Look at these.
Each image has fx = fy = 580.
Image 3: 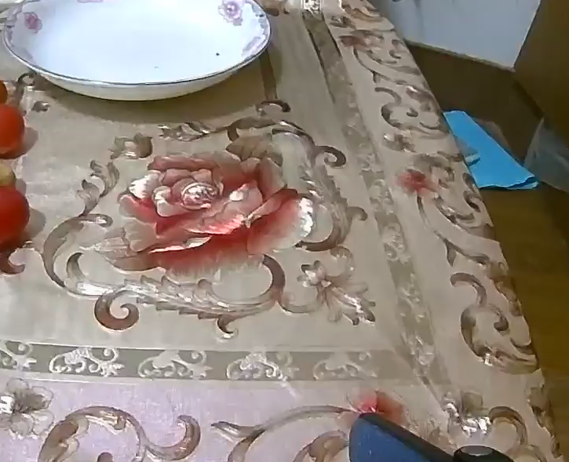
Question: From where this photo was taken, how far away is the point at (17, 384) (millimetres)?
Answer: around 205 mm

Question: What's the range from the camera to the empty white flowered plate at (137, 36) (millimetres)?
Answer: around 401 mm

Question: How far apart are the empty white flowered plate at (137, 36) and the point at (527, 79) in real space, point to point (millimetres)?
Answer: around 788 mm

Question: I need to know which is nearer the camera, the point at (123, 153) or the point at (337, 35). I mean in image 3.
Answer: the point at (123, 153)

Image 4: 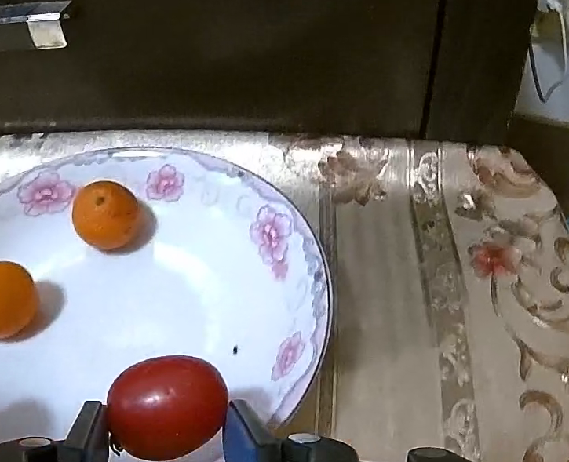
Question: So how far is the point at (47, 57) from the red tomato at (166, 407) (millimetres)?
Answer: around 228 mm

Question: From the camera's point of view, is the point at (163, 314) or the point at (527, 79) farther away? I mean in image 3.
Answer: the point at (527, 79)

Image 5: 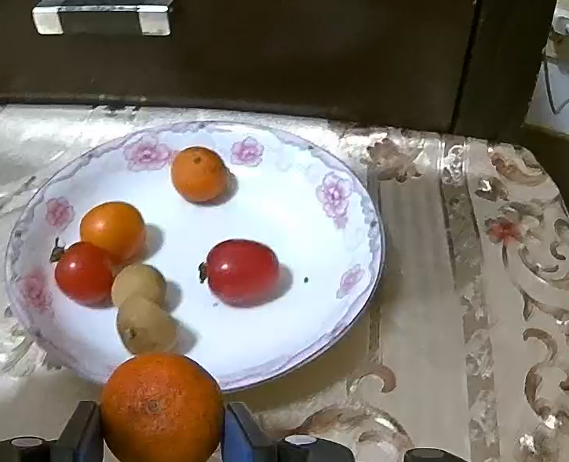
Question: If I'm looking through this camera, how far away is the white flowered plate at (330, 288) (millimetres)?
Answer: around 272 mm

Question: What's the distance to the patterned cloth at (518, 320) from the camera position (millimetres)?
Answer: around 280 mm

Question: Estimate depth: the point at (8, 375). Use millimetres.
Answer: around 244 mm

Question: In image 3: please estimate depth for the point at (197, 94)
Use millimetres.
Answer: around 369 mm

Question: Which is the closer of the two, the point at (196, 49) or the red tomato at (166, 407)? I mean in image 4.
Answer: the red tomato at (166, 407)

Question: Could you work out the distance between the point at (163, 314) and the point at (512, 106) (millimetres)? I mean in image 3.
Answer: around 936 mm

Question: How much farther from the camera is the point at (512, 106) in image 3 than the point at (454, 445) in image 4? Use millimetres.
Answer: 805 mm

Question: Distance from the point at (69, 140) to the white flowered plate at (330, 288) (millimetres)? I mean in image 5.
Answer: around 210 mm

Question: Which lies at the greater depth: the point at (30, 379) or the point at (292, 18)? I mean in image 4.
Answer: the point at (292, 18)

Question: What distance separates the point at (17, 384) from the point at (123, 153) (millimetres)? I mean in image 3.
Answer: around 152 mm

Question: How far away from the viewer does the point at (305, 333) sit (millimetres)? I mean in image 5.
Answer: around 251 mm

